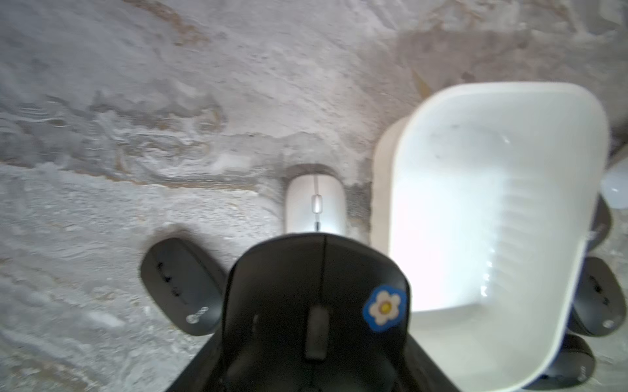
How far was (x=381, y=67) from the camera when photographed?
0.627 feet

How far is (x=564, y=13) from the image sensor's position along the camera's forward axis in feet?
0.65

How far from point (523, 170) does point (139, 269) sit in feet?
1.17

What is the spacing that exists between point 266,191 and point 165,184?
89 millimetres

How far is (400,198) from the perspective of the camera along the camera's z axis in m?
0.22

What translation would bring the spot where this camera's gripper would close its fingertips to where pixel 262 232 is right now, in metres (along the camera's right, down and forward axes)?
(-0.044, -0.021, 0.118)

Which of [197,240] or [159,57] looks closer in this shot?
[159,57]

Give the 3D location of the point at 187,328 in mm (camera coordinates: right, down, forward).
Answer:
(-105, 104, 192)

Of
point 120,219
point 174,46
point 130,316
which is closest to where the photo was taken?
point 174,46

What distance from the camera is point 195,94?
0.594ft

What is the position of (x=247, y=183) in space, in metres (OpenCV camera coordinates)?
(-0.055, -0.014, 0.201)

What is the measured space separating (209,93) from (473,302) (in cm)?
33.7

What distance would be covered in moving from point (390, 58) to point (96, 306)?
1.143 ft

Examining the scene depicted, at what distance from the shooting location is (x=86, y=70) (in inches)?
6.68

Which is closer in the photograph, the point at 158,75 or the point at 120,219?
the point at 158,75

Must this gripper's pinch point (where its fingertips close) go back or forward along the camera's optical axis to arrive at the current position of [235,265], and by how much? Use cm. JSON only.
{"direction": "back", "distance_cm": 3.5}

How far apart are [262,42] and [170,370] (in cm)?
31.8

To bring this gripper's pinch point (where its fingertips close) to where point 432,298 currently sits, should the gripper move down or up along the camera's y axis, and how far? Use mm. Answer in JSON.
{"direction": "down", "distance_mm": 51}

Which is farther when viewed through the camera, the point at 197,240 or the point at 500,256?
the point at 500,256

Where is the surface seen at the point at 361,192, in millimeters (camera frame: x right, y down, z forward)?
(52, -7, 214)

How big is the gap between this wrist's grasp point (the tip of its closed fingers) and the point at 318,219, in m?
0.10

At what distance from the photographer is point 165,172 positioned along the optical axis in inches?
7.55

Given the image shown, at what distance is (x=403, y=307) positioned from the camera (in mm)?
60

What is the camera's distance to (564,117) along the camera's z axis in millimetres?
156

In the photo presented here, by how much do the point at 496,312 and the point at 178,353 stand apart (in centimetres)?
34.0

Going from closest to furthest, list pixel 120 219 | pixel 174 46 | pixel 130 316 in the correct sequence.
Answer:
pixel 174 46
pixel 120 219
pixel 130 316

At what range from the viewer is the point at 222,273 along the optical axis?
0.21m
